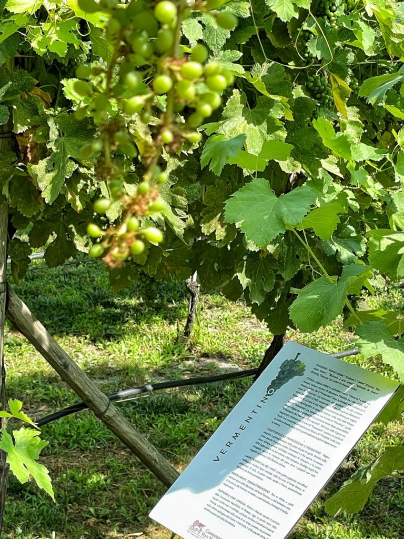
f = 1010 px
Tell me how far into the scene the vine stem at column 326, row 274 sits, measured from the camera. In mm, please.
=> 1618 mm
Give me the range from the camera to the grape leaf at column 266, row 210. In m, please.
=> 1.579 m
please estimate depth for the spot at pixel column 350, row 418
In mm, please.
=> 1584 mm
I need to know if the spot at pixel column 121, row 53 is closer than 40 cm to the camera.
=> no
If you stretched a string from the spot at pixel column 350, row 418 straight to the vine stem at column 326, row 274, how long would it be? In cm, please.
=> 23.0 cm
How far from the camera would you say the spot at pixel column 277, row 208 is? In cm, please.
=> 157.5 cm
